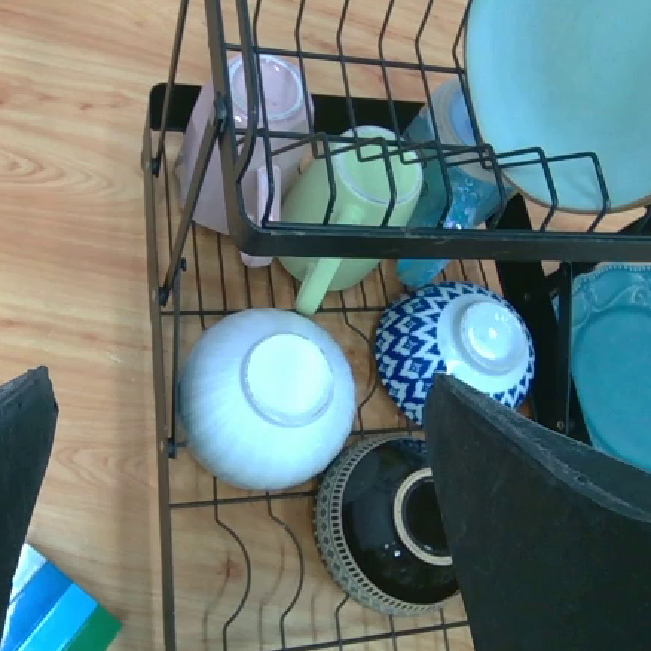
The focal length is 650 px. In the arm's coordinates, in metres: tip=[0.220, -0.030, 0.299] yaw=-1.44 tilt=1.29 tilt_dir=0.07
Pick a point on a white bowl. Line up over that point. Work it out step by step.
White bowl: at (266, 407)
Spot straight below the gripper: (146, 506)
Error right in the picture ≈ 0.058 m
Error up in the picture ≈ 0.047 m
Picture right, in the arm's axes = (cos(yaw), sin(yaw)) = (cos(-1.44), sin(-1.44)) = (0.130, -0.991)
Picture up, in the arm's axes = (-sin(yaw), cos(yaw)) = (0.991, 0.130)
Move = error right * picture right + error up * picture up = 0.058 * (0.130, -0.991) + 0.047 * (0.991, 0.130) = (0.054, -0.051) m
Target = tip + move = (0.220, -0.030) + (0.054, -0.051) = (0.274, -0.081) m
Distance to move = sqrt(0.054^2 + (-0.051)^2) = 0.074 m
Already lined up (within 0.02 m)? 0.074 >= 0.02, so no
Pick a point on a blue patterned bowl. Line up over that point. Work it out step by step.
Blue patterned bowl: at (454, 333)
Spot straight below the gripper: (146, 506)
Error right in the picture ≈ 0.188 m
Error up in the picture ≈ 0.107 m
Picture right, in the arm's axes = (cos(yaw), sin(yaw)) = (cos(-1.44), sin(-1.44)) = (0.130, -0.991)
Picture up, in the arm's axes = (-sin(yaw), cos(yaw)) = (0.991, 0.130)
Move = error right * picture right + error up * picture up = 0.188 * (0.130, -0.991) + 0.107 * (0.991, 0.130) = (0.130, -0.172) m
Target = tip + move = (0.220, -0.030) + (0.130, -0.172) = (0.350, -0.202) m
Distance to move = sqrt(0.130^2 + (-0.172)^2) = 0.216 m
Already lined up (within 0.02 m)? 0.216 >= 0.02, so no
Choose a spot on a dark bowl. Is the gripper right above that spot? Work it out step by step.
Dark bowl: at (379, 520)
Spot straight below the gripper: (146, 506)
Error right in the picture ≈ 0.128 m
Error up in the picture ≈ -0.012 m
Picture right, in the arm's axes = (cos(yaw), sin(yaw)) = (cos(-1.44), sin(-1.44)) = (0.130, -0.991)
Picture up, in the arm's axes = (-sin(yaw), cos(yaw)) = (0.991, 0.130)
Move = error right * picture right + error up * picture up = 0.128 * (0.130, -0.991) + (-0.012) * (0.991, 0.130) = (0.005, -0.128) m
Target = tip + move = (0.220, -0.030) + (0.005, -0.128) = (0.225, -0.158) m
Distance to move = sqrt(0.005^2 + (-0.128)^2) = 0.128 m
Lined up (within 0.02 m)? 0.128 >= 0.02, so no
